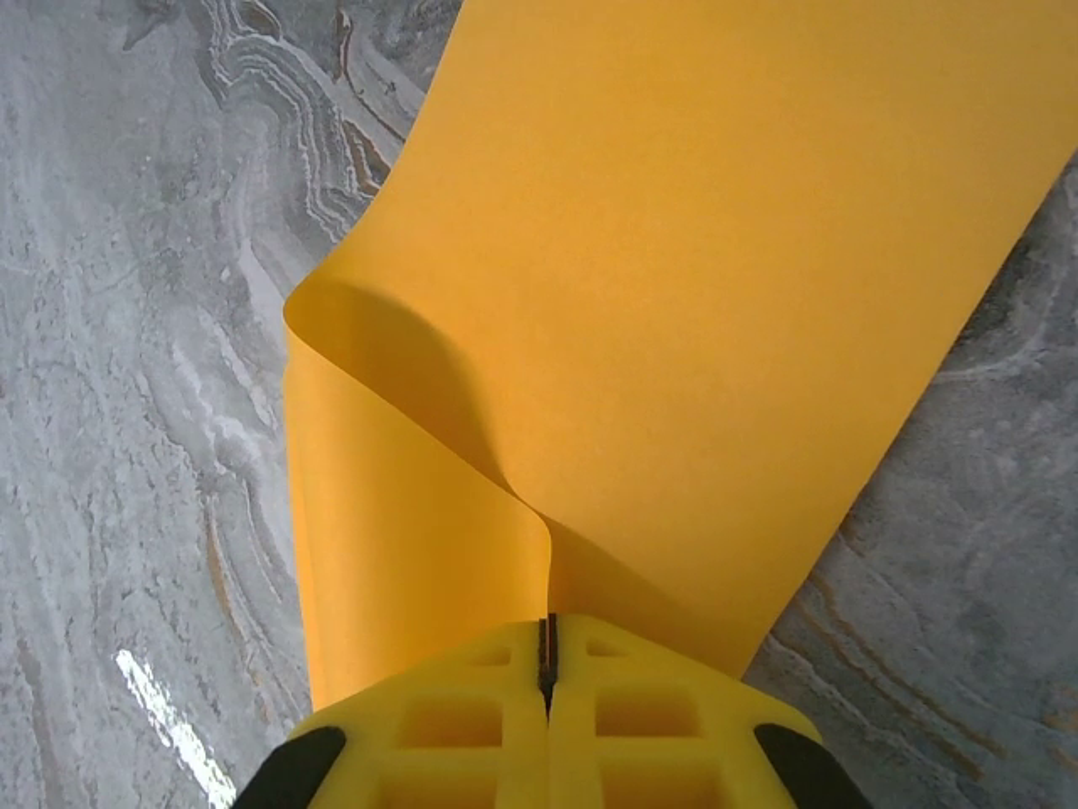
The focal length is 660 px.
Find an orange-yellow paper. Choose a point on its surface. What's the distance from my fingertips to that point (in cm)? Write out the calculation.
Where the fingertips would meet: pixel (548, 654), depth ≈ 9.3 cm
Orange-yellow paper: pixel (664, 268), depth ≈ 9.7 cm
Ahead = object depth - fingertip depth = 9.7 - 9.3 = 0.4 cm
Right of the fingertips ≈ 1.7 cm
Down from the fingertips ≈ -5.6 cm
Distance = √(ahead² + right² + down²) = √(0.4² + 1.7² + (-5.6)²) = 5.9 cm
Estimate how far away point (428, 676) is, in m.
0.074
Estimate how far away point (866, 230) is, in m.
0.087
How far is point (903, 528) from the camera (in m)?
0.083
